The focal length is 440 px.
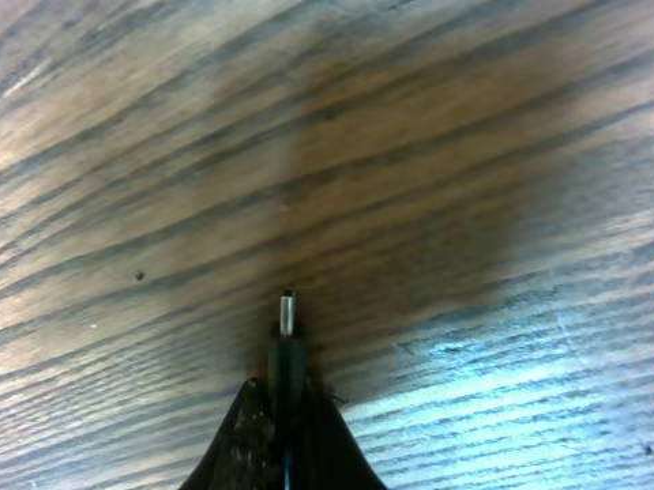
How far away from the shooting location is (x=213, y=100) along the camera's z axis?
0.251 ft

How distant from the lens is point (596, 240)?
7.9cm

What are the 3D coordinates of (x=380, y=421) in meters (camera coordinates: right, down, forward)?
(0.012, 0.039, 0.098)

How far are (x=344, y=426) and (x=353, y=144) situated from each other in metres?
0.047

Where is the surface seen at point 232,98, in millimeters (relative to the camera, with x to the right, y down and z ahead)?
(-17, -26, 76)

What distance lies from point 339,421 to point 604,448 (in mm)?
60

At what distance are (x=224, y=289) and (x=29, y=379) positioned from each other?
0.060m

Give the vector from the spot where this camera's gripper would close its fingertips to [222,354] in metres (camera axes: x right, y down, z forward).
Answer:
(-0.016, -0.010, 0.001)

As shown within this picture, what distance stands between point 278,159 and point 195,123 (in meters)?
0.016

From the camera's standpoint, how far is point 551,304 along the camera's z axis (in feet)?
0.275

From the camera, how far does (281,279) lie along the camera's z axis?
88 millimetres

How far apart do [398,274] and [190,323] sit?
0.149 ft

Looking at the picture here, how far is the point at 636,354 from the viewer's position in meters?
0.086

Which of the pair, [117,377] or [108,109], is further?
[117,377]

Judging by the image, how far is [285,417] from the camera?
84 millimetres

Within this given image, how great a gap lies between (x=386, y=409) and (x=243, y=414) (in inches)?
1.38

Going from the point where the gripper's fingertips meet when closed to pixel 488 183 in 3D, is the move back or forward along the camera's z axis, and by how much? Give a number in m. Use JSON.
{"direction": "back", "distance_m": 0.018}

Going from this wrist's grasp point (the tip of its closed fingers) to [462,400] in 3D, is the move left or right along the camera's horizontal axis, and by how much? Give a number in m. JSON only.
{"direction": "right", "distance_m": 0.035}

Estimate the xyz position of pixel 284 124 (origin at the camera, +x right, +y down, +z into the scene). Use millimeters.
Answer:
(-8, -21, 77)

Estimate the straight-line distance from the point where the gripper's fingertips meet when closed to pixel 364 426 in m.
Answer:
0.016

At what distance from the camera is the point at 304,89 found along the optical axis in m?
0.075

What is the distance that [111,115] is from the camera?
3.12 inches

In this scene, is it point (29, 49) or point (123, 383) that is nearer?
point (29, 49)

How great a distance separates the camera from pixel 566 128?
7.3 cm

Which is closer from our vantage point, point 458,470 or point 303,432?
point 303,432
